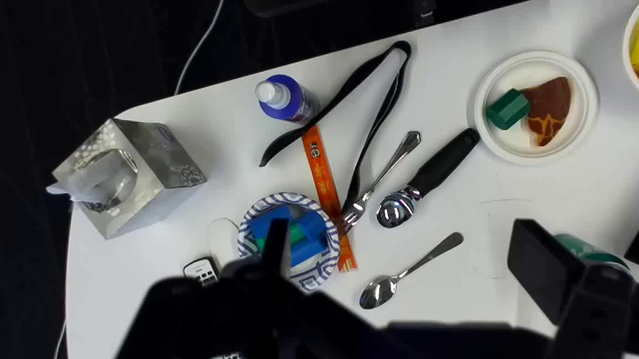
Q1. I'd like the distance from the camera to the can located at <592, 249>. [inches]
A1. 20.2

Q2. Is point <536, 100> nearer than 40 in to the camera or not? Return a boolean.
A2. true

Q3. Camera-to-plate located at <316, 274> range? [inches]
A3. 23.8

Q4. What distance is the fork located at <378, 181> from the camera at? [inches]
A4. 23.3

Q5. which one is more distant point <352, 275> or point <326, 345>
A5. point <352, 275>

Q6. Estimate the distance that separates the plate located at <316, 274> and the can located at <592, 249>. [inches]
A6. 14.4

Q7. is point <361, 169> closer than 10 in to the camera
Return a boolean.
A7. false

